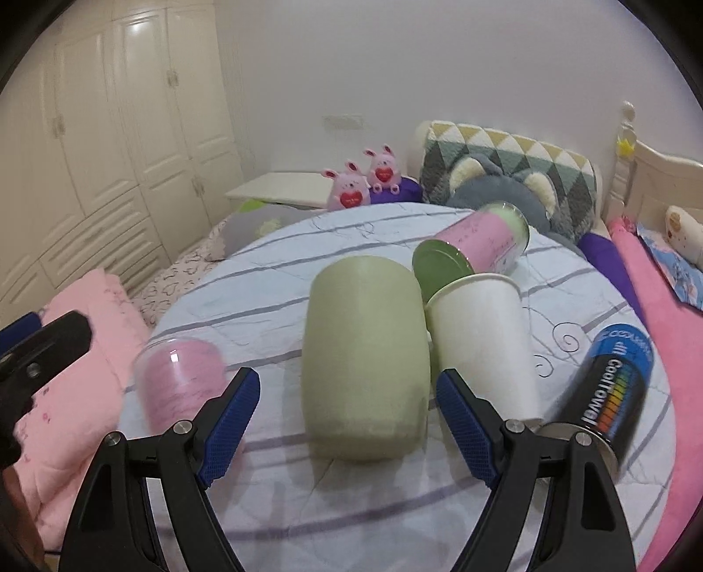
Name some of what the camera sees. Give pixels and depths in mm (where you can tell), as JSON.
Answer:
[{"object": "pale green cup", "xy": [367, 355], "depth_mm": 120}, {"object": "white paper cup", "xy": [481, 339], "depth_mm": 130}, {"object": "round striped cloth", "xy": [264, 299], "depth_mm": 251}, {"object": "dark CoolTowel can", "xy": [610, 387]}]

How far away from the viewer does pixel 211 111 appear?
129.3cm

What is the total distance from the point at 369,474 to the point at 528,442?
9.9 centimetres

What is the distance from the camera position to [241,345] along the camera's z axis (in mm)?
210

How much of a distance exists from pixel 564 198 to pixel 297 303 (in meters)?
0.90

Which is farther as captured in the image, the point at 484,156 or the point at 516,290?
the point at 484,156

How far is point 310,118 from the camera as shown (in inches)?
46.22

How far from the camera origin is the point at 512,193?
0.64 meters

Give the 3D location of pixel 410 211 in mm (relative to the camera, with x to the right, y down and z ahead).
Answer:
(91, -129, 368)

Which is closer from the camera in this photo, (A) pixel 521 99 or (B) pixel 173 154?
(A) pixel 521 99

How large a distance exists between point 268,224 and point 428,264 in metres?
0.94

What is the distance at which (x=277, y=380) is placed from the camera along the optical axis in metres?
0.18

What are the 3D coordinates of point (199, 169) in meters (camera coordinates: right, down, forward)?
(-0.965, -0.860, 1.431)

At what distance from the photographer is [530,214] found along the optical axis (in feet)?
2.03

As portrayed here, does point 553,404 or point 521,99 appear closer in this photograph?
point 553,404

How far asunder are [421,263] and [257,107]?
1671 mm

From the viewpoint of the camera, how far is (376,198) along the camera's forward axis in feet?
2.48

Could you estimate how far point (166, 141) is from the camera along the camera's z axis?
1.15 m
